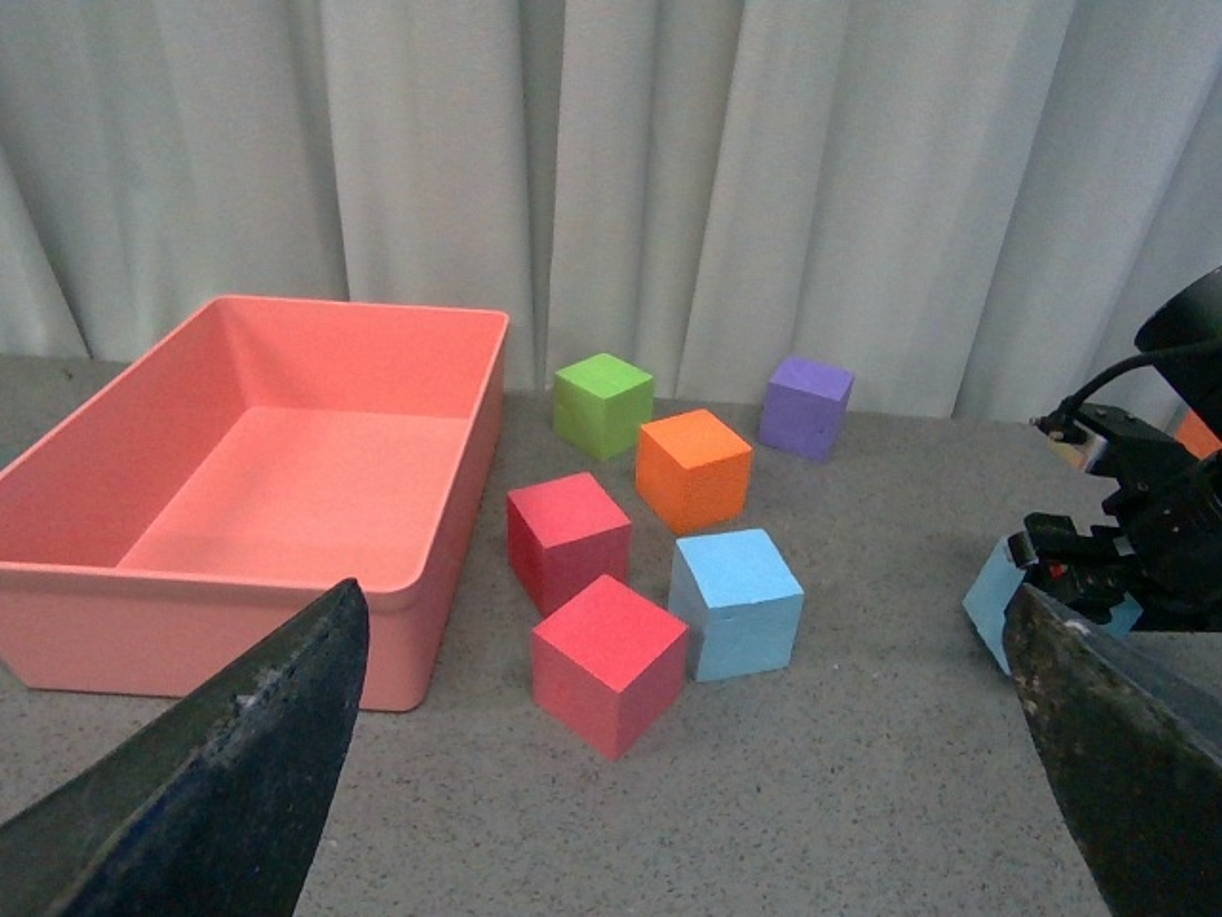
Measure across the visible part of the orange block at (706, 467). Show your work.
Real size ~ 9.2 cm
Opposite edges: (636, 486), (751, 456)
Size in pixels = sqrt((751 - 636)**2 + (486 - 456)**2) = 119 px
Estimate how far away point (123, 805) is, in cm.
6.2
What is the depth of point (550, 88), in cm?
60.5
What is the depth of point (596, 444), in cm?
62.8
